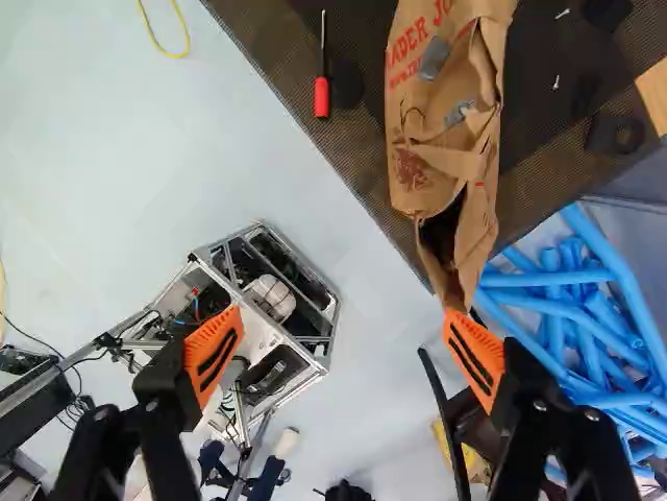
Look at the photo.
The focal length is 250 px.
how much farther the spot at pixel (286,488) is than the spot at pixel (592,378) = 30.9 inches
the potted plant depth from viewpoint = Potted plant not visible
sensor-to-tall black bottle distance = No tall black bottle in this image
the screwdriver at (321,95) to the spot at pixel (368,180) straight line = 6.8 inches
